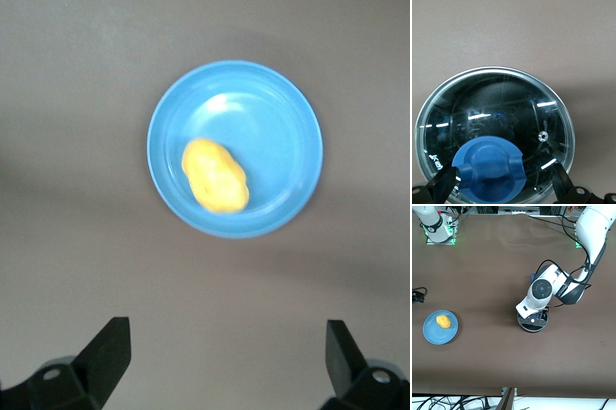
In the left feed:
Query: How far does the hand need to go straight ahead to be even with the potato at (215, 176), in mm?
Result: 201mm.
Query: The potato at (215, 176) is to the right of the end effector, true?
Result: No.
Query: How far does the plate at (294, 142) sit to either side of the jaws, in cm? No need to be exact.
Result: Right: 6cm.
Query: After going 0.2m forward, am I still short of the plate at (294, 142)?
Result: Yes.
